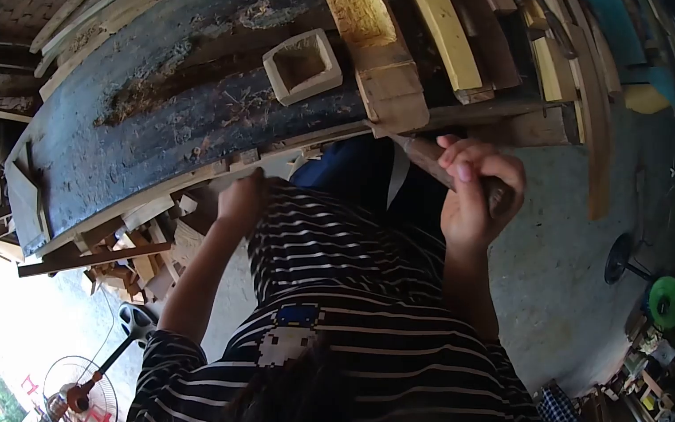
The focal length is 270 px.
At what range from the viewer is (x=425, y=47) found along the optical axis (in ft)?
1.255

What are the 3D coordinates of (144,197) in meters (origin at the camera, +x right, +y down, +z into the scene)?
(-0.449, -0.042, 0.520)

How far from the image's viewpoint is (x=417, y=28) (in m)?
0.372

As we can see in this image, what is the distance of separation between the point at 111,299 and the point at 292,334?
6.112ft

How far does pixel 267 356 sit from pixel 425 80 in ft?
1.458

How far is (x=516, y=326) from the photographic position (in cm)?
133.5

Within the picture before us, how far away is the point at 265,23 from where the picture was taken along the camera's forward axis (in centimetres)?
39.0

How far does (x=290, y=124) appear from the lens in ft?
1.350

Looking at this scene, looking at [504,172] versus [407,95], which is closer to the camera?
[504,172]

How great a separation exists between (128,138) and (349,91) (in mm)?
434

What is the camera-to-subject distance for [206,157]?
0.423m

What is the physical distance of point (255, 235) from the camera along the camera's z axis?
464 millimetres

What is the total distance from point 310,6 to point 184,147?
1.094 ft

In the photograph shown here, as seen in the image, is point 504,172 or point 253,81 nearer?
point 504,172

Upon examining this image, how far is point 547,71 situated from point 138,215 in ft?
4.927

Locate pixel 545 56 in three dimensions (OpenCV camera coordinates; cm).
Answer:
(38.7, -30.1, 33.7)

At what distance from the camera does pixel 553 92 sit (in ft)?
1.168

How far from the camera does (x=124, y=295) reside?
3.592ft

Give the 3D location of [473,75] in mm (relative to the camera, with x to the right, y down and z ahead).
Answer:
(202, -205, 334)

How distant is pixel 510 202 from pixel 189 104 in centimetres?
48.7
